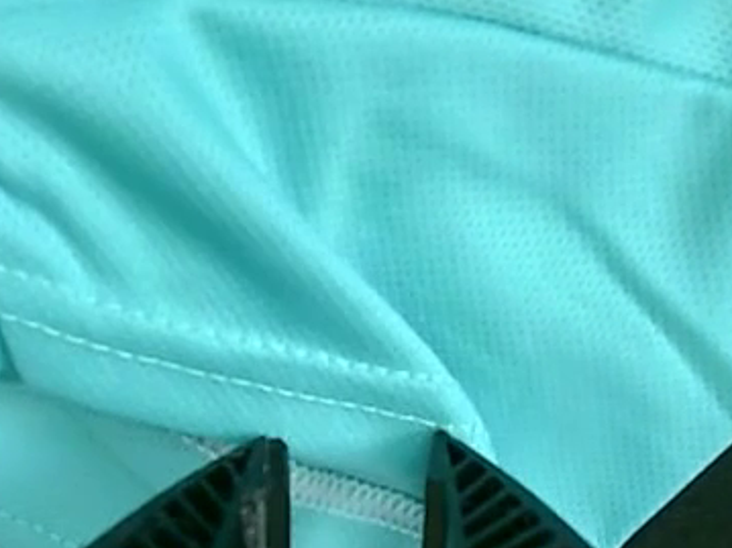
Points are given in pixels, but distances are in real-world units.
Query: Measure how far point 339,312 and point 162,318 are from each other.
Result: About 24mm apart.
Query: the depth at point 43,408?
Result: 133mm from the camera.
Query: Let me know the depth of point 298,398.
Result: That's 126mm.
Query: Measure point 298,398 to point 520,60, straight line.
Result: Roughly 53mm in a straight line.
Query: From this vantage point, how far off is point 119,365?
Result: Close to 124mm.
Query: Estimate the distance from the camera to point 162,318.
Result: About 123mm from the camera.
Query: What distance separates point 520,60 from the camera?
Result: About 116mm.
